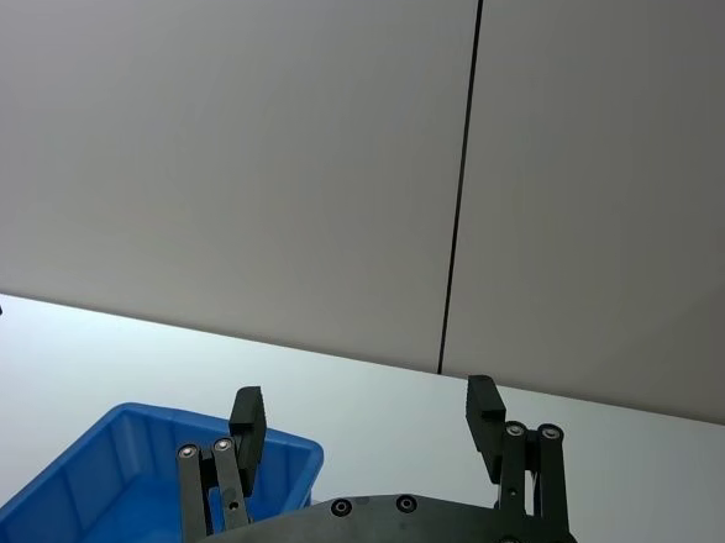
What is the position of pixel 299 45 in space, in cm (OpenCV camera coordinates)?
(-6.4, -23.0, 49.0)

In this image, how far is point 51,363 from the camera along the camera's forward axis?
21.93 inches

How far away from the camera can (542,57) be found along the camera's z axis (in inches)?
17.11

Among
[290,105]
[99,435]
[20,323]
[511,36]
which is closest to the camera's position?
[99,435]

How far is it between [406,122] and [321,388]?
0.972 ft

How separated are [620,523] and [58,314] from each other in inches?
27.18

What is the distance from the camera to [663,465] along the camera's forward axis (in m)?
0.442

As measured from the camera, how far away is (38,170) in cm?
62.1

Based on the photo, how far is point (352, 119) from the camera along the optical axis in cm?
50.1

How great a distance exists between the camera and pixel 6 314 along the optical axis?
645 millimetres

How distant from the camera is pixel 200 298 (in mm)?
633

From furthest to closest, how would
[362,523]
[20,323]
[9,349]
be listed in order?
[20,323] → [9,349] → [362,523]

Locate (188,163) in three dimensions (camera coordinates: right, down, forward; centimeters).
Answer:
(-20.7, -12.9, 57.2)

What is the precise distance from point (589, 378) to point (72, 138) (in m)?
0.670

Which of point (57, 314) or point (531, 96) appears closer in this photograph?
point (531, 96)

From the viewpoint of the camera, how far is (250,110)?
1.737ft

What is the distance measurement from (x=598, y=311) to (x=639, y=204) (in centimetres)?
11.4

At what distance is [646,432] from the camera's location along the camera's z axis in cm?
48.1

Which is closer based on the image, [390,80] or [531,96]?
[531,96]

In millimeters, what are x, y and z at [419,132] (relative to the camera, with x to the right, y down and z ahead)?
(57, -139, 487)

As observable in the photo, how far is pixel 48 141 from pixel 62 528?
47.9 centimetres

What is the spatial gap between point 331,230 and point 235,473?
1.418 ft

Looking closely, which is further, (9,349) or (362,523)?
(9,349)
